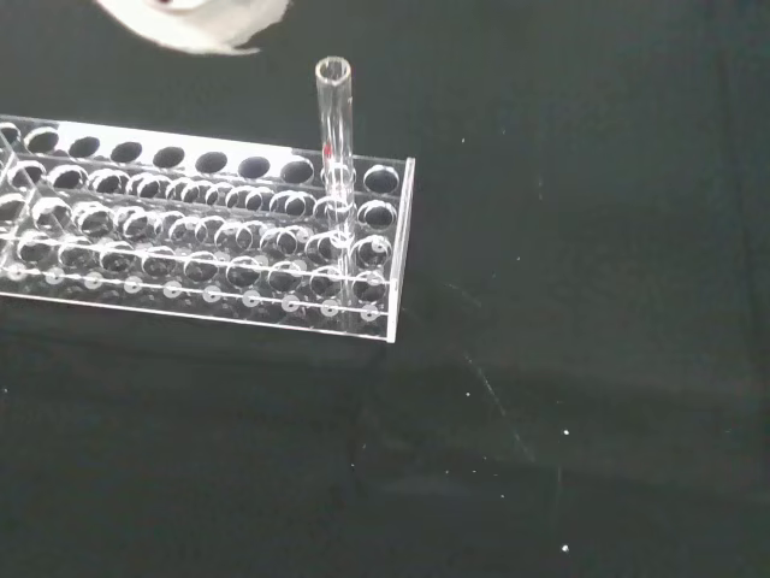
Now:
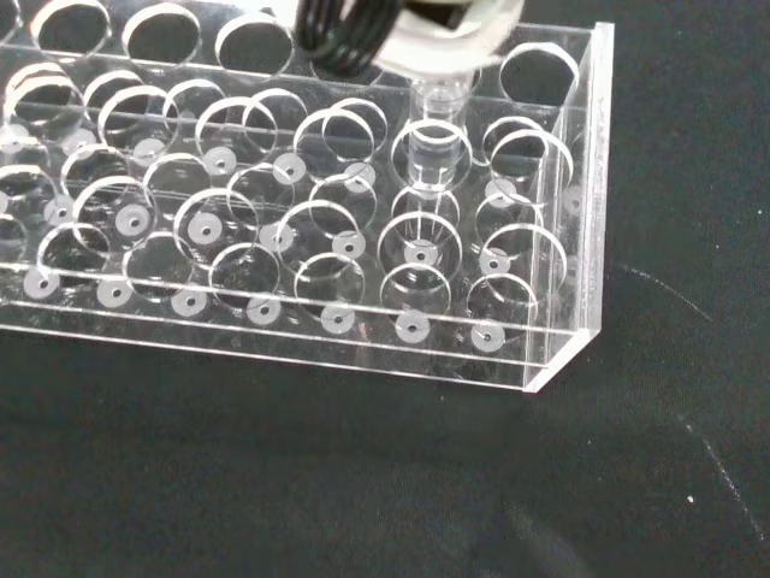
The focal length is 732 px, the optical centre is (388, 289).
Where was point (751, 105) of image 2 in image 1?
[519, 202]
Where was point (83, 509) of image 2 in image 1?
[153, 394]
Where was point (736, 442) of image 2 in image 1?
[494, 368]
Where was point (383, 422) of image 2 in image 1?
[311, 356]
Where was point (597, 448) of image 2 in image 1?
[422, 370]
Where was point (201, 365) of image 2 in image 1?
[217, 327]
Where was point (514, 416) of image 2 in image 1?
[380, 354]
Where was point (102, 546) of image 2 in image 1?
[162, 412]
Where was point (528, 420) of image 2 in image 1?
[388, 356]
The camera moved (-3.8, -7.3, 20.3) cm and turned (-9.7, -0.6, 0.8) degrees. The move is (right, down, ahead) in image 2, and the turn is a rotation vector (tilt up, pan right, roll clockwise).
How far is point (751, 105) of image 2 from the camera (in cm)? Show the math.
Match in image 1: (519, 202)
Lens distortion: small
Without the rotation = (519, 202) rotated by (9.7, 0.6, -0.8) degrees = (530, 70)
Shift in x = 530 - 751 = -221 px
Pixels from centre = 530 - 388 = 142 px
Depth = (focal length * move right - pixels from centre * move ahead) / shift = (732 * (-3.8) - 142 * 20.3) / (-221) = (-2781.6 - 2882.6) / (-221) = -5664.2 / (-221) = 25.6 cm
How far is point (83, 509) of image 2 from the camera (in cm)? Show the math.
Match in image 1: (153, 394)
Lens distortion: small
Without the rotation = (153, 394) rotated by (9.7, 0.6, -0.8) degrees = (164, 272)
Shift in y = 272 - 509 = -237 px
Pixels from centre = 272 - 289 = -17 px
Depth = (focal length * move down - pixels from centre * move ahead) / shift = (732 * (-7.3) - (-17) * 20.3) / (-237) = (-5343.6 - (-345.1)) / (-237) = -4998.5 / (-237) = 21.1 cm
